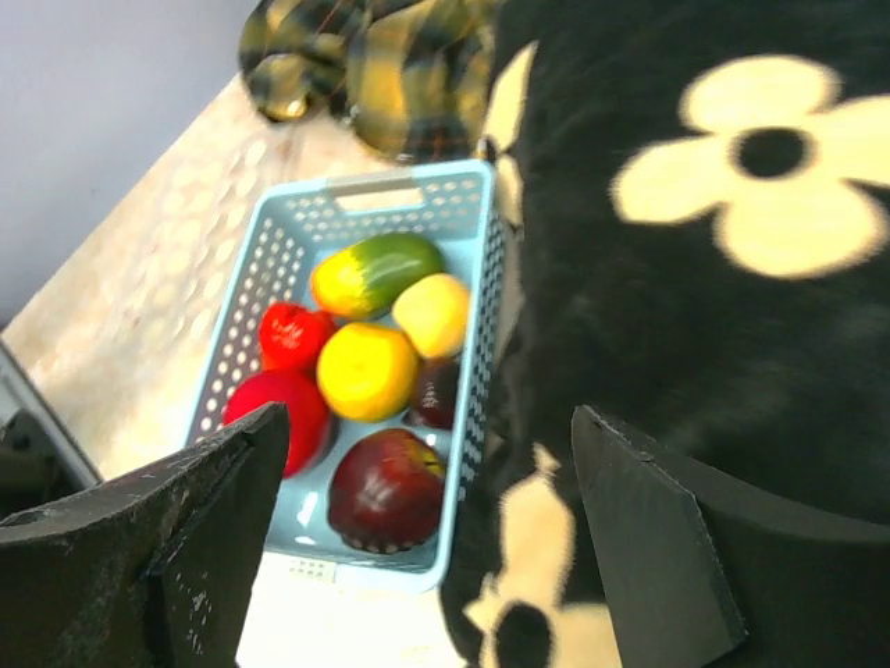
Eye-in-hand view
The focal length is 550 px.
Should you shift left or right to be lined up with the yellow fruit seen at (366, 372)?
left
How far forward must the end effector still travel before its fingertips draw level with the yellow fruit seen at (366, 372)? Use meters. Leave out the unit.
0.149
